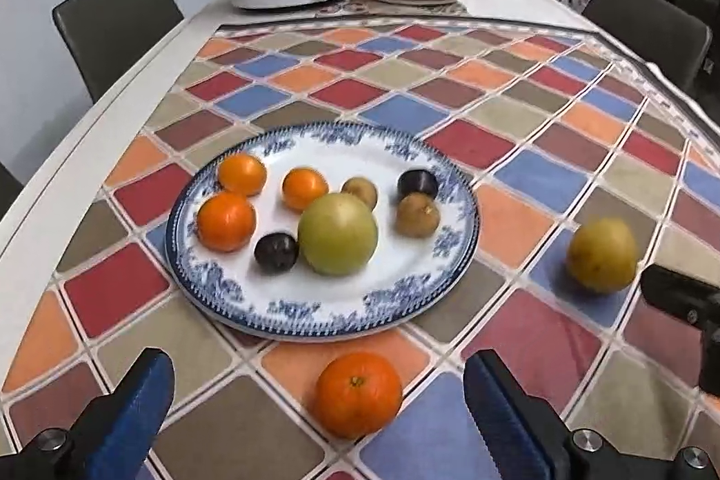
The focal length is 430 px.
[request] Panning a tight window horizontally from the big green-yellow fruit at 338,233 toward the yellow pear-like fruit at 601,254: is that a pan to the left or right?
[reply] right
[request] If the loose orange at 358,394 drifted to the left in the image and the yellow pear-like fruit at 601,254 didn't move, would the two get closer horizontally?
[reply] no
